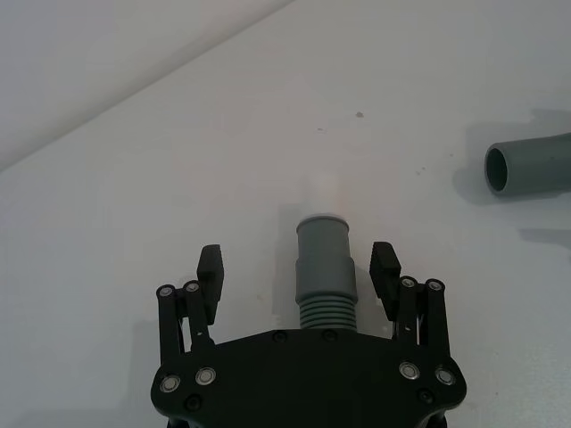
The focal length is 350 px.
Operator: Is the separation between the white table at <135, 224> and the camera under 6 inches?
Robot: no
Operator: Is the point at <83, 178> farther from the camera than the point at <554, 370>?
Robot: yes
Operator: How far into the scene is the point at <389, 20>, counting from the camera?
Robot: That's 13.0 inches.
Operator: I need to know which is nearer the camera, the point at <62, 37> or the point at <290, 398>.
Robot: The point at <290, 398> is closest.
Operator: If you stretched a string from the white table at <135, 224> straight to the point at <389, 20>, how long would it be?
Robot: Best guess: 11.5 inches.
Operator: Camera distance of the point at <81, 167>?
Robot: Approximately 11.7 inches.
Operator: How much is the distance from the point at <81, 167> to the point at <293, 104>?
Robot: Just about 7.3 inches.
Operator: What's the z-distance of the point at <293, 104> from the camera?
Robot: Approximately 11.3 inches.
